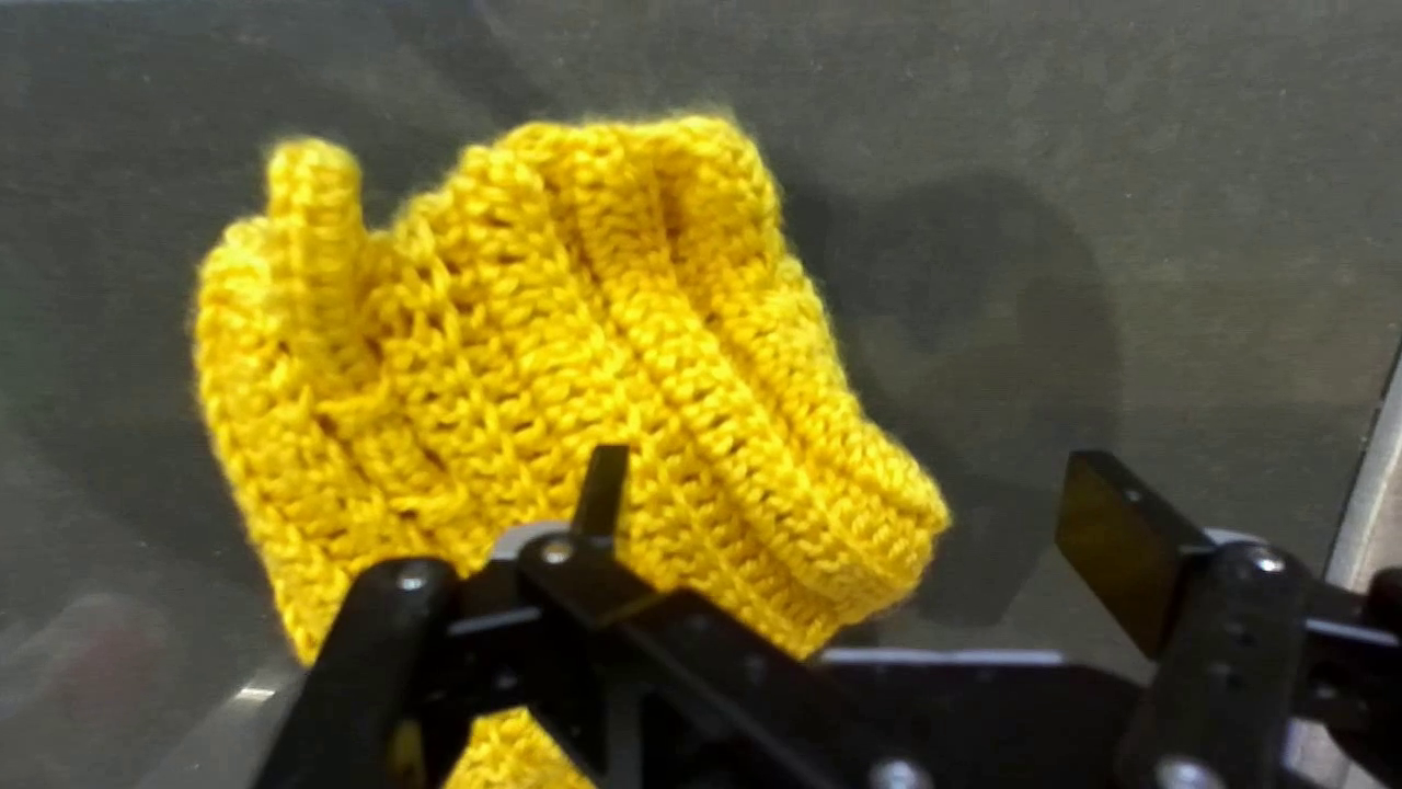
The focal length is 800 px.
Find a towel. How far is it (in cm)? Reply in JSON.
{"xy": [516, 362], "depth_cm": 17.0}
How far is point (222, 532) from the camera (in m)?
0.241
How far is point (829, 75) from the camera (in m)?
0.189
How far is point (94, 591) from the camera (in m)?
0.250
